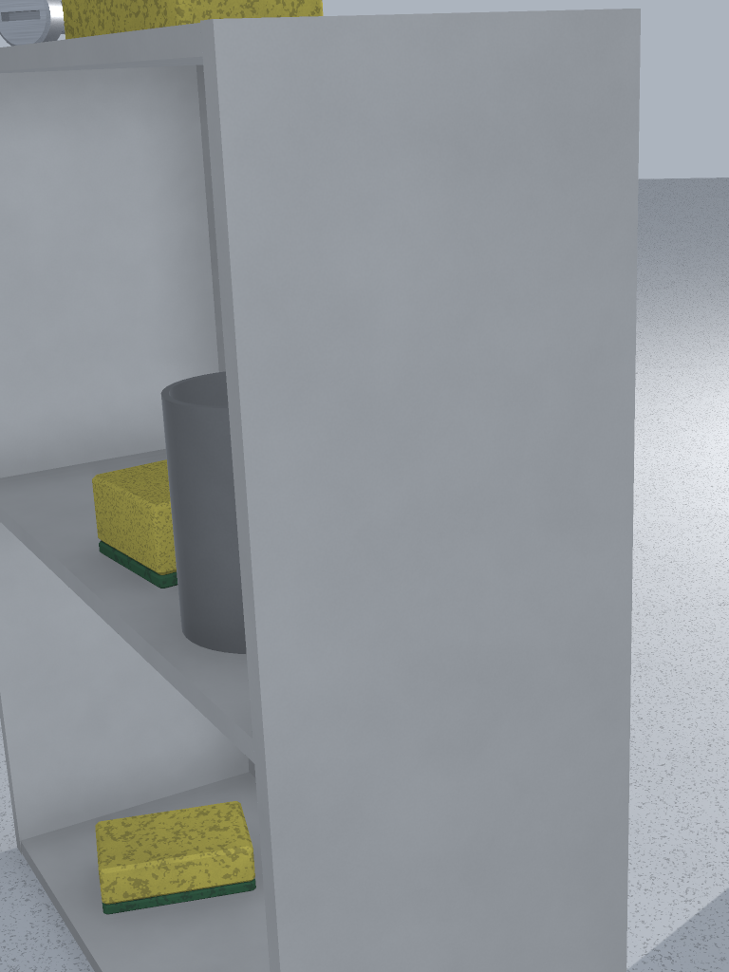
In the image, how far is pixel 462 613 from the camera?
0.490m

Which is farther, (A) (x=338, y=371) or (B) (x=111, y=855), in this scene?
(B) (x=111, y=855)

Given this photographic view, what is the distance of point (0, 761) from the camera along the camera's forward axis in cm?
97.8

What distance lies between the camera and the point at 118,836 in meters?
0.802

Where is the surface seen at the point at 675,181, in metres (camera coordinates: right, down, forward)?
(1.160, -1.135, 5.142)

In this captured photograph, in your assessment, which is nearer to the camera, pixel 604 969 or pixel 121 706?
pixel 604 969

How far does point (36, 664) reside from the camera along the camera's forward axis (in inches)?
32.86

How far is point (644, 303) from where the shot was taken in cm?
266.4

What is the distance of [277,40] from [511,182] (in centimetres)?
9.6

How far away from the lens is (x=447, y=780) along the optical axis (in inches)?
19.88

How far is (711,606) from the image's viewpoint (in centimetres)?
119.6

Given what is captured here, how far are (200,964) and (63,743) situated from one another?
0.186 meters

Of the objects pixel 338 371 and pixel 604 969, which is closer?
pixel 338 371

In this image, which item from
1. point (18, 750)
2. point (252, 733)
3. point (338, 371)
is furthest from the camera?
point (18, 750)

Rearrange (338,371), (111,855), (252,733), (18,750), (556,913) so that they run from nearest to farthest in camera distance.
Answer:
(338,371), (252,733), (556,913), (111,855), (18,750)

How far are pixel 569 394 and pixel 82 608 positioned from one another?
441 millimetres

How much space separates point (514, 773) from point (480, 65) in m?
0.256

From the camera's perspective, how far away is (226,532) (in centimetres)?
52.7

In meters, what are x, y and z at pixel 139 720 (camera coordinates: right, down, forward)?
(-0.144, 0.150, 0.878)

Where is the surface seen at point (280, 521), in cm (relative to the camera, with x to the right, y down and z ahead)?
(-2.7, 1.1, 44.4)

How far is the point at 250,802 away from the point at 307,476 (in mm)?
493

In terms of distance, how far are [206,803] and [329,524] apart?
0.486 metres

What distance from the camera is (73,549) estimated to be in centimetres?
67.0
